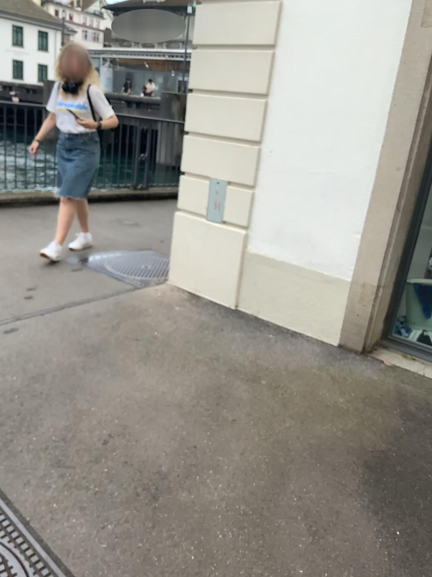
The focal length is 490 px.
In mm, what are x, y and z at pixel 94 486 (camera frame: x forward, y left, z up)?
(1746, 433, -732)

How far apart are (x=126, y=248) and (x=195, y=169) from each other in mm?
1439

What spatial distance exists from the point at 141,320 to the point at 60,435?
1158 millimetres

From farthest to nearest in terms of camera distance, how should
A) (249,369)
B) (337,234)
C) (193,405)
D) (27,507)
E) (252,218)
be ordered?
1. (252,218)
2. (337,234)
3. (249,369)
4. (193,405)
5. (27,507)

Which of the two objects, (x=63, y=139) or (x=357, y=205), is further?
(x=63, y=139)

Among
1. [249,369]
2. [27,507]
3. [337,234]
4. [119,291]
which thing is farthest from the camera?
[119,291]

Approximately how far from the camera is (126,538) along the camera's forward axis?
1562mm

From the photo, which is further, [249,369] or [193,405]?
[249,369]

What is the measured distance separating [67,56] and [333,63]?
2069 mm

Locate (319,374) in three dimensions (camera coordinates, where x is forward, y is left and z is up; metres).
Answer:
(2.65, -0.57, -0.50)

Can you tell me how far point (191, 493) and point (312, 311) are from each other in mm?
1597

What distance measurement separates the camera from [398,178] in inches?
103

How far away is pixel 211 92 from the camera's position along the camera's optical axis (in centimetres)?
325

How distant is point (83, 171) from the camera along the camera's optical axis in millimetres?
3879

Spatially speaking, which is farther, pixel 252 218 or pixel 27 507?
pixel 252 218

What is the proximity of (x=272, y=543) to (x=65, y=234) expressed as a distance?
309 centimetres

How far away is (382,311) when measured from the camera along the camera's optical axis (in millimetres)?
2896

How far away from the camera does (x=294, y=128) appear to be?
2.92 metres

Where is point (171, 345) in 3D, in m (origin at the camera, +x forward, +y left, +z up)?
(2.79, 0.25, -0.36)

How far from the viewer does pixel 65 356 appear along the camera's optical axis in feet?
8.34

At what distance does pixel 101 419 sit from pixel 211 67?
234 centimetres

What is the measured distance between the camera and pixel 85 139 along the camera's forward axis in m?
3.90

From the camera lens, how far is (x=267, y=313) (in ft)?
10.7
